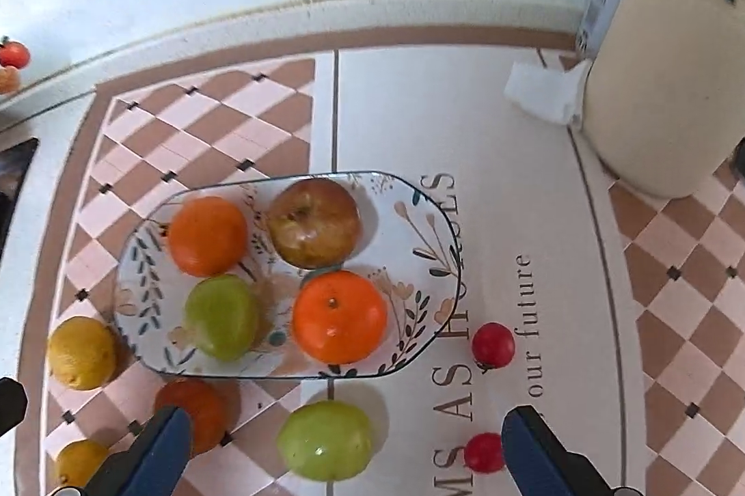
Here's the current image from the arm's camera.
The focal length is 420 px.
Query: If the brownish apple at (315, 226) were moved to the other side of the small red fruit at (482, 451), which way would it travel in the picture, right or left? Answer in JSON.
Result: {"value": "right"}
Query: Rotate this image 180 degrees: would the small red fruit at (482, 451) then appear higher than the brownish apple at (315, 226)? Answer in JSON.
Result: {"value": "yes"}
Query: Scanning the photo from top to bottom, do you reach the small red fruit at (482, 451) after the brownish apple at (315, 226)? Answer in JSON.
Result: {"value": "yes"}
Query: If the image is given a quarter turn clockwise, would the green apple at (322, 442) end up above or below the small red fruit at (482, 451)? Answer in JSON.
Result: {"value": "above"}
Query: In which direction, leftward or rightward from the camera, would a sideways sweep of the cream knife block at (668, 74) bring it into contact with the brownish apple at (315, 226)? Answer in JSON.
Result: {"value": "leftward"}
